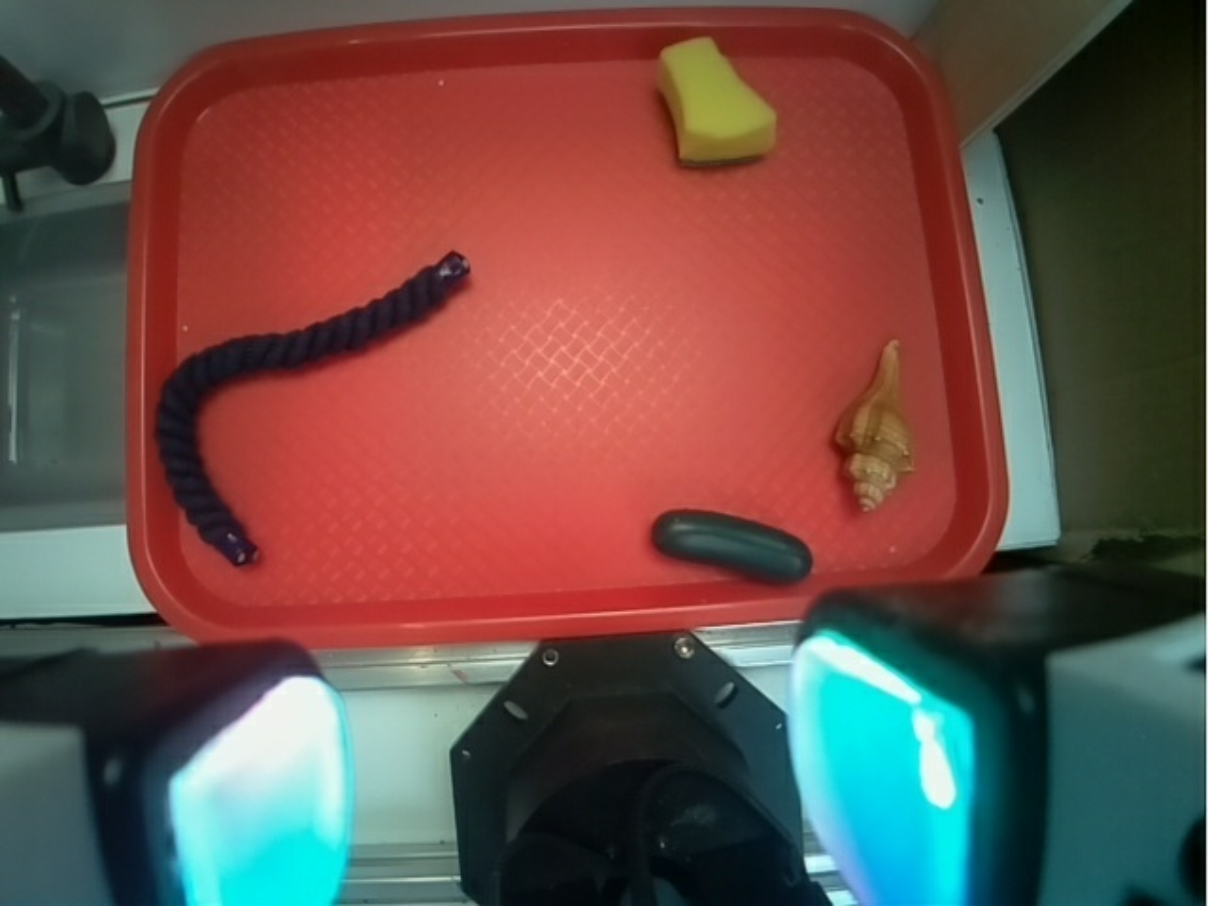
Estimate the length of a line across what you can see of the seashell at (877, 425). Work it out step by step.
Actual span ≈ 3.2 cm
Opposite edges: (835, 431), (907, 422)
Span in pixels = √((907 − 835)² + (431 − 422)²) = 73 px
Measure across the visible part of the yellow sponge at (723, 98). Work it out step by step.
Actual span ≈ 4.1 cm
Opposite edges: (670, 113), (754, 90)
Span in pixels = √((754 − 670)² + (113 − 90)²) = 87 px
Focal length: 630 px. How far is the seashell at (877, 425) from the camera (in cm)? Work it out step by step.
Depth = focal length × actual span / span in pixels = 630 × 3.2 / 73 = 27.6 cm
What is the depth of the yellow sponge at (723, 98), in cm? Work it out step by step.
Depth = focal length × actual span / span in pixels = 630 × 4.1 / 87 = 29.7 cm
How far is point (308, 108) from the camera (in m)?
0.297
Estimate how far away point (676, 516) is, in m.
0.271
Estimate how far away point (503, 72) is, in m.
0.300
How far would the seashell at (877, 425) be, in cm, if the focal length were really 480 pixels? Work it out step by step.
Depth = focal length × actual span / span in pixels = 480 × 3.2 / 73 = 21.0 cm
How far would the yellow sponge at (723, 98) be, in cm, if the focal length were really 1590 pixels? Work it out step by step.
Depth = focal length × actual span / span in pixels = 1590 × 4.1 / 87 = 74.9 cm
